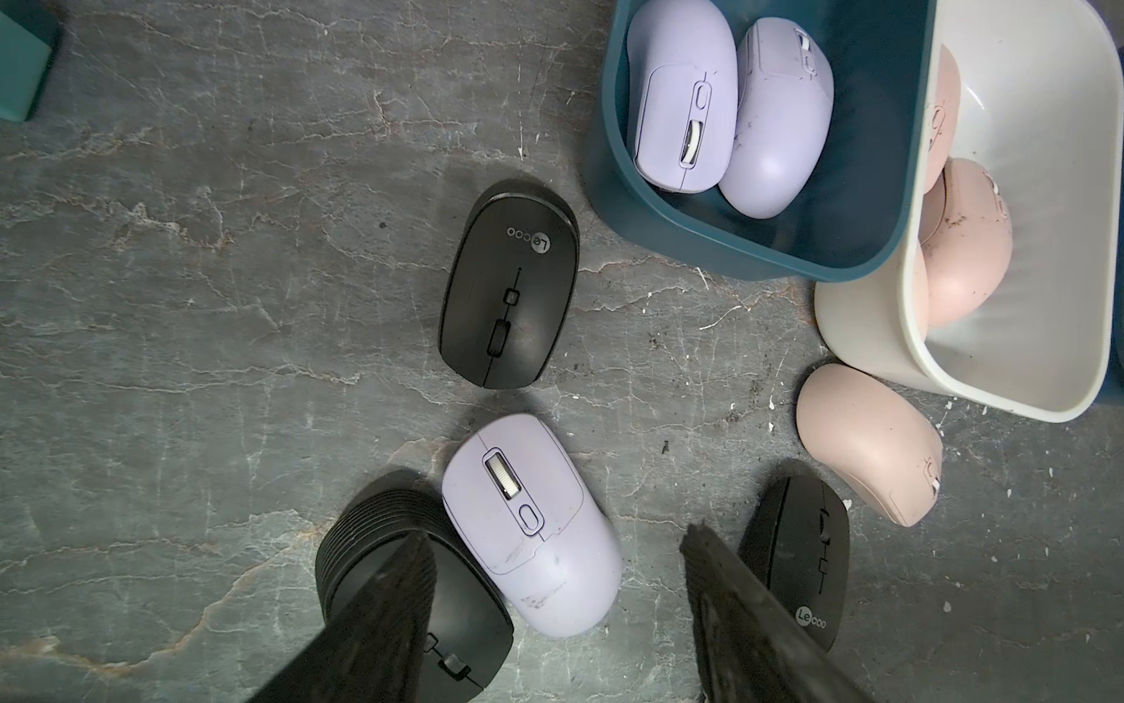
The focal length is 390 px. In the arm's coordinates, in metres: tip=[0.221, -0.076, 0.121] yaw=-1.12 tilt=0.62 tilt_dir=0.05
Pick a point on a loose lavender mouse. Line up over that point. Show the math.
Loose lavender mouse: at (530, 524)
Going straight down, the gripper lands at: (511, 476)
Gap right in the picture ~ 0.008 m
Gap up in the picture ~ -0.020 m
Picture right, in the arm's axes = (cos(yaw), sin(yaw)) = (cos(-1.12), sin(-1.12)) = (0.436, -0.900)
Picture up, in the arm's axes = (-sin(yaw), cos(yaw)) = (0.900, 0.436)
Move = gap right * picture right + gap up * picture up = 0.008 * (0.436, -0.900) + (-0.020) * (0.900, 0.436) = (-0.015, -0.016) m
New position = tip + move = (0.221, -0.076) + (-0.015, -0.016) = (0.206, -0.092) m
Distance to move = sqrt((-0.015)**2 + (-0.016)**2) = 0.022 m
Lined up before the move (within 0.02 m)? 0.022 >= 0.02, so no
